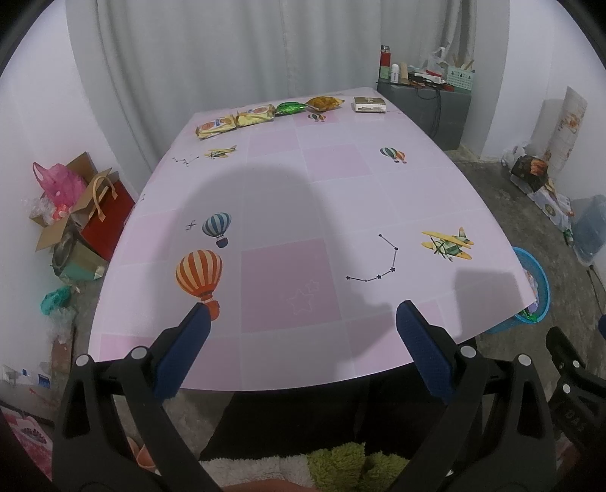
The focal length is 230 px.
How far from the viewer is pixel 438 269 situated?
22.1 centimetres

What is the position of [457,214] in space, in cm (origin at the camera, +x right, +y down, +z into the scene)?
(20.6, -3.7, 26.4)

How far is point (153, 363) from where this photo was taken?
6.1 centimetres

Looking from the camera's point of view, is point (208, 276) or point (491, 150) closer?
point (208, 276)

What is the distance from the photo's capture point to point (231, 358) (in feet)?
0.61

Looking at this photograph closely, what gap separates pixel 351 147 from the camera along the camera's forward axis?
378 millimetres

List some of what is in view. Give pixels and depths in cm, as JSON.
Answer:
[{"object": "pink table", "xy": [341, 197], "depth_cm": 30.0}, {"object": "small flat box", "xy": [369, 105], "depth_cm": 46.1}]

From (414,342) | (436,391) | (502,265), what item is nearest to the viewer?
(436,391)

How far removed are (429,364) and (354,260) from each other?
17.1 cm

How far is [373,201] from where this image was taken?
291mm

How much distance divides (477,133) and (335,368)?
1572mm

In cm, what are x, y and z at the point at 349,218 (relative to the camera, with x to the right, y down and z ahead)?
(5.3, -2.7, 27.6)

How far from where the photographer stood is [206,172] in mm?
372

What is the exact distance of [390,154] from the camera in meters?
0.36

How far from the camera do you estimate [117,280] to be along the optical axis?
0.24 metres

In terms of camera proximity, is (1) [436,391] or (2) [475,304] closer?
(1) [436,391]

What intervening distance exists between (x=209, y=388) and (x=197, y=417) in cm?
64.1

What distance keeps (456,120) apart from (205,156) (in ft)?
4.39
